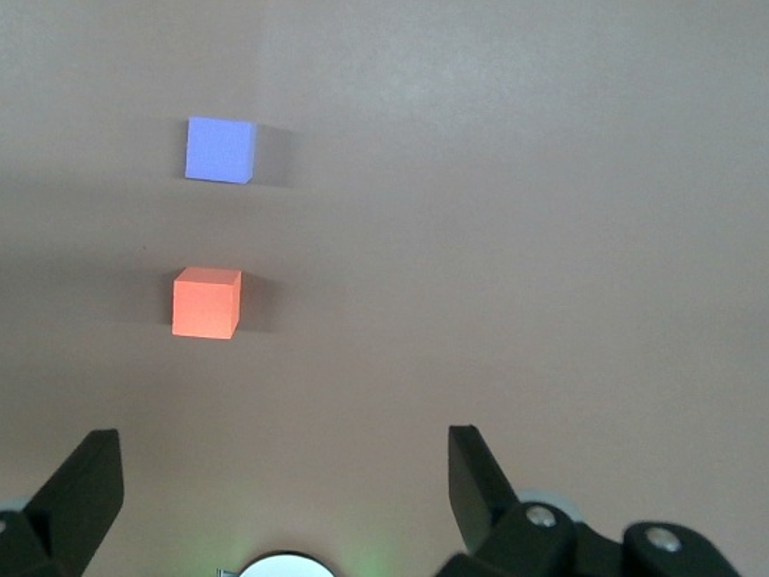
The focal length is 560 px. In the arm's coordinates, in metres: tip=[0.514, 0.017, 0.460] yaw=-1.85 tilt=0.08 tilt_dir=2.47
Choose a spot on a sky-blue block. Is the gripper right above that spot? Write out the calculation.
Sky-blue block: pixel (221, 145)
Where the gripper would land: (320, 210)
Gap right in the image ≈ -0.095 m
Gap up in the image ≈ 0.074 m
Image right, in the arm's axes = (cos(yaw), sin(yaw)) = (cos(-1.85), sin(-1.85)) = (-0.276, -0.961)
Image up, in the arm's axes = (-sin(yaw), cos(yaw)) = (0.961, -0.276)
Move = gap right × image right + gap up × image up = -0.095 × (-0.276, -0.961) + 0.074 × (0.961, -0.276) = (0.097, 0.071) m
Goal = tip + move = (0.514, 0.017) + (0.097, 0.071) = (0.611, 0.088) m
Distance to move = √(0.097² + 0.071²) = 0.120 m
Lined up (within 0.02 m)? 0.120 ≥ 0.02, so no
